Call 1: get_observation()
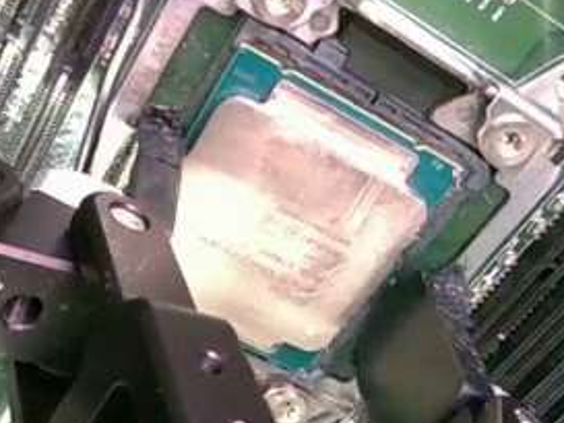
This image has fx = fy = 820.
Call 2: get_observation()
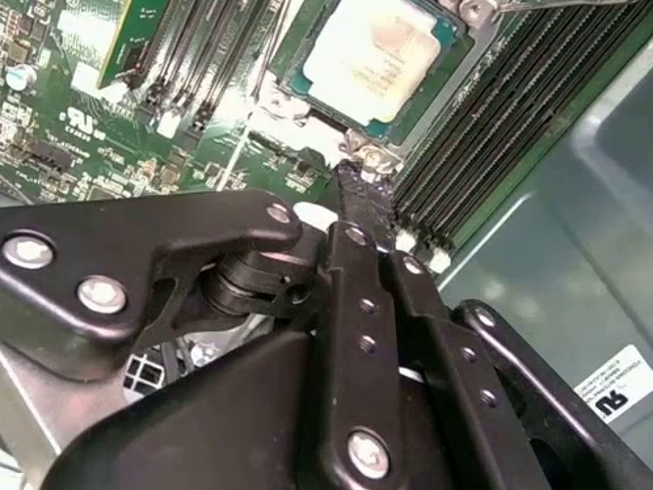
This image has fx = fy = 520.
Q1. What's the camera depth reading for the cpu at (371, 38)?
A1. about 19.7 centimeters

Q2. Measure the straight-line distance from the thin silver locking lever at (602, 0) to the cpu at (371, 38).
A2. about 8.6 centimeters

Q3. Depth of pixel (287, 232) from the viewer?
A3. about 11.1 centimeters

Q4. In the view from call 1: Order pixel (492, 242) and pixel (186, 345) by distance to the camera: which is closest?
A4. pixel (186, 345)

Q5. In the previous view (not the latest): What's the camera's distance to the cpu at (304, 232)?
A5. about 14.9 centimeters

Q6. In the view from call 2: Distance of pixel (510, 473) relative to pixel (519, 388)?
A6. about 3.9 centimeters

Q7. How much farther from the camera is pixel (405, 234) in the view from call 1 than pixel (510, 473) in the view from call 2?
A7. 8.0 centimeters

